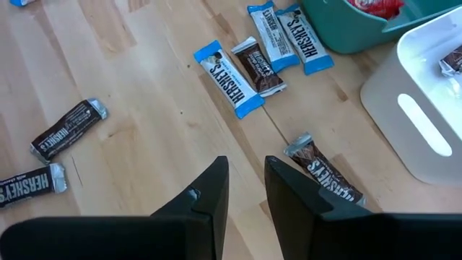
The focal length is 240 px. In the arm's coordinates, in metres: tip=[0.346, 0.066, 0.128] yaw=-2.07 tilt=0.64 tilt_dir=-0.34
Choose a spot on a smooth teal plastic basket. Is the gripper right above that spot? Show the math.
Smooth teal plastic basket: pixel (351, 31)
Spot straight below the gripper: (255, 183)
Gap right in the image ≈ 0.094 m
Gap up in the image ≈ 0.138 m
Image right, in the arm's axes = (cos(yaw), sin(yaw)) = (cos(-2.07), sin(-2.07)) = (-0.479, -0.878)
Image up, in the arm's axes = (-sin(yaw), cos(yaw)) = (0.878, -0.479)
Move = gap right · image right + gap up · image up = 0.094 · (-0.479, -0.878) + 0.138 · (0.878, -0.479) = (0.076, -0.149) m
Target = tip + move = (0.346, 0.066) + (0.076, -0.149) = (0.422, -0.083) m
Distance to move = √(0.076² + (-0.149)²) = 0.167 m
Lined up (within 0.02 m)? 0.167 ≥ 0.02, so no
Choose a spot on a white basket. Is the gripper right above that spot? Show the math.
White basket: pixel (411, 97)
Spot straight below the gripper: (255, 183)
Gap right in the image ≈ 0.125 m
Gap up in the image ≈ 0.063 m
Image right, in the arm's axes = (cos(yaw), sin(yaw)) = (cos(-2.07), sin(-2.07)) = (-0.479, -0.878)
Image up, in the arm's axes = (-sin(yaw), cos(yaw)) = (0.878, -0.479)
Move = gap right · image right + gap up · image up = 0.125 · (-0.479, -0.878) + 0.063 · (0.878, -0.479) = (-0.005, -0.140) m
Target = tip + move = (0.346, 0.066) + (-0.005, -0.140) = (0.341, -0.074) m
Distance to move = √((-0.005)² + (-0.140)²) = 0.140 m
Lined up (within 0.02 m)? 0.140 ≥ 0.02, so no
